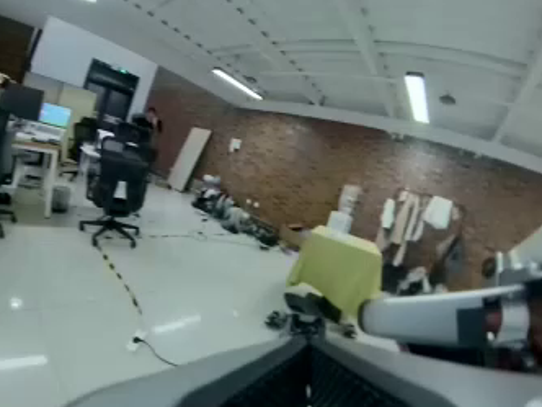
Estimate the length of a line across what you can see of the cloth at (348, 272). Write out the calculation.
Real size: about 67.5 cm
Edge pixels: (300, 248), (379, 288)
Size in the image = sqrt((379 - 300)^2 + (288 - 248)^2) = 89 px
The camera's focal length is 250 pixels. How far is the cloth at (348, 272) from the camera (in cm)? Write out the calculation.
Depth = focal length * real size / size in the image = 250 * 67.5 / 89 = 189.6 cm
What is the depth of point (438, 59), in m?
2.229
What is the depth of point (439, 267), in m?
2.881
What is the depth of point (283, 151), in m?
4.827
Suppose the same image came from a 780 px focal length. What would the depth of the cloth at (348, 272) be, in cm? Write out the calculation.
Depth = focal length * real size / size in the image = 780 * 67.5 / 89 = 591.6 cm
